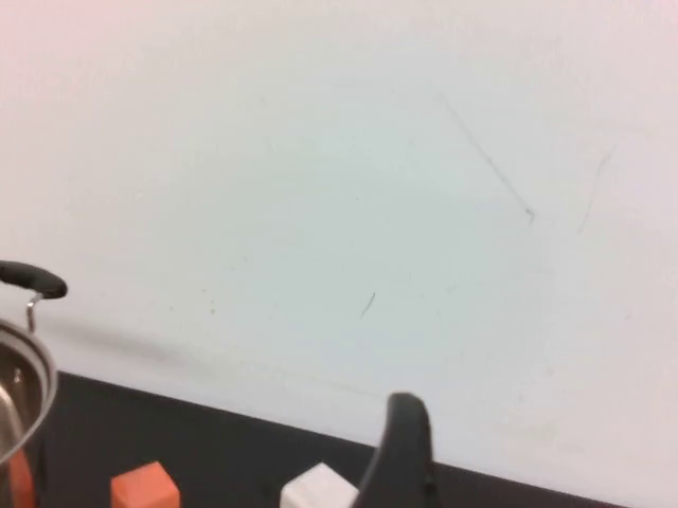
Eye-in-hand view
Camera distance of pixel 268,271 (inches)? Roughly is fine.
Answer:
Roughly 23 in from the viewpoint.
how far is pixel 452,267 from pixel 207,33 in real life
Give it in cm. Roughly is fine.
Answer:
It's about 28 cm.
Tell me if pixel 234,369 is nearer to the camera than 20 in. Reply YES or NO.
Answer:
NO
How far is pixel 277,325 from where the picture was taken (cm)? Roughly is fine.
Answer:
Its depth is about 61 cm.
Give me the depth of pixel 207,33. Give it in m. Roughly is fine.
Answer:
0.53 m.
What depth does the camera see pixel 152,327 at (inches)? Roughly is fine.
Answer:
It's roughly 25 in from the lens.
